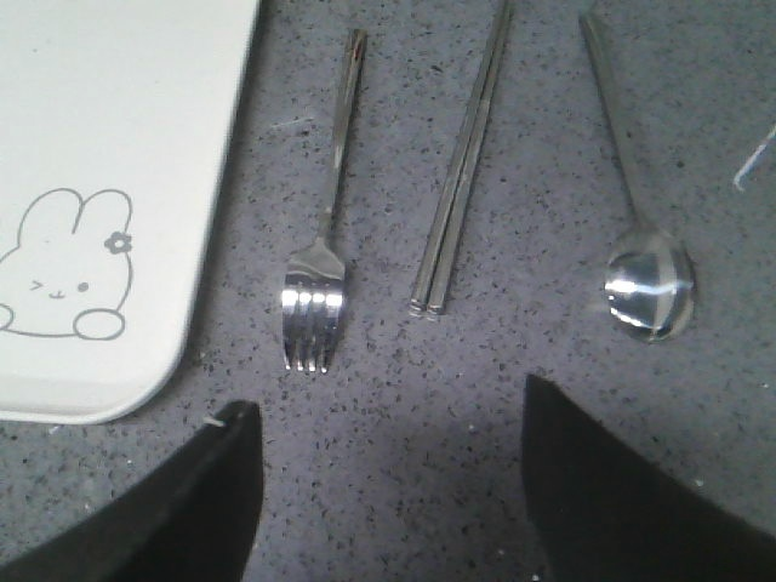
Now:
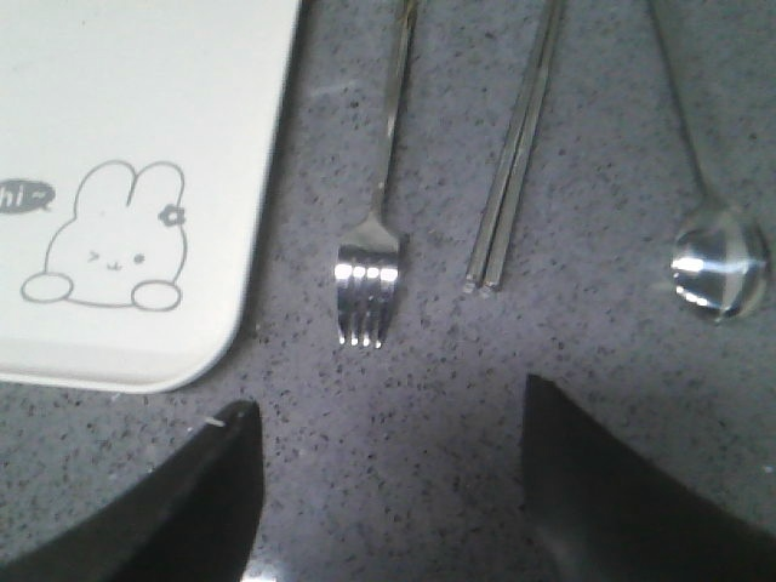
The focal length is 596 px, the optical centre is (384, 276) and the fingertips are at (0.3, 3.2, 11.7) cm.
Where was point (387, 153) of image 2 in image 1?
[335, 180]
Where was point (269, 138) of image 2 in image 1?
[219, 165]
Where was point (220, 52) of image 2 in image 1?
[172, 82]
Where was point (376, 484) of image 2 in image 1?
[319, 512]
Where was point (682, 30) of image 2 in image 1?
[615, 64]
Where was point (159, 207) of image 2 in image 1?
[105, 235]
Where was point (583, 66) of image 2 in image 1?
[524, 97]
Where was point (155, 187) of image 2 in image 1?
[102, 214]
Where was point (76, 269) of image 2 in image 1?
[18, 299]
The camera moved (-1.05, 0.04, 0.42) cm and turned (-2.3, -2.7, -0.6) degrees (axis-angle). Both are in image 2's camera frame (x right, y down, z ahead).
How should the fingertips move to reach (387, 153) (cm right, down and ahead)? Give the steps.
Match in image 1: (335, 180)
Lens distortion: small
Without the rotation = (335, 180) rotated by (2.3, 2.7, 0.6) degrees = (364, 155)
Shift in x = 364 - 387 = -23 px
Pixels from centre = 364 - 384 = -20 px
Depth = (focal length * move right - pixels from centre * move ahead) / shift = (596 * (-1.05) - (-20) * 0.42) / (-23) = (-625.8 - (-8.4)) / (-23) = -617.4 / (-23) = 26.8 cm
Right of the camera = (x - centre x) * depth / focal length = (387 - 384) * 26.8 / 596 = 0.1 cm
Down from the camera = (y - centre y) * depth / focal length = (153 - 276) * 26.8 / 596 = -5.5 cm
Offset = (right, down, depth) - fingertips = (0.1, -5.5, 26.8) - (0.3, 3.2, 11.7) = (-0.2, -8.7, 15.1) cm
Between the fingers? no
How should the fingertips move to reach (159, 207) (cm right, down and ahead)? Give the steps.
Match in image 1: (105, 235)
Lens distortion: small, but the parallax is too slight for a reliable depth
Estimated depth ≈ 26.0 cm
Right of the camera = (x - centre x) * depth / focal length = (159 - 384) * 26.0 / 596 = -9.8 cm
Down from the camera = (y - centre y) * depth / focal length = (207 - 276) * 26.0 / 596 = -3.0 cm
Offset = (right, down, depth) - fingertips = (-9.8, -3.0, 26.0) - (0.3, 3.2, 11.7) = (-10.1, -6.2, 14.3) cm
Between the fingers? no
